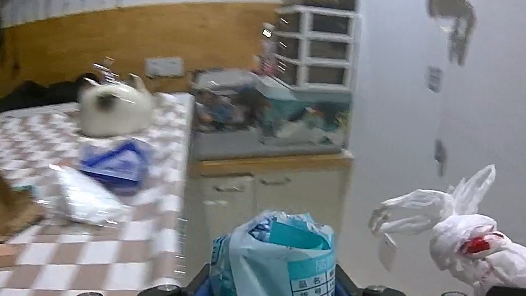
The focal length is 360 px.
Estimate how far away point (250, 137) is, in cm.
133.4
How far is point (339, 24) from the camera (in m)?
1.120
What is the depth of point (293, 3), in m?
1.160
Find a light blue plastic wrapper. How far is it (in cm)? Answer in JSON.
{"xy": [272, 271], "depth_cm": 10.7}
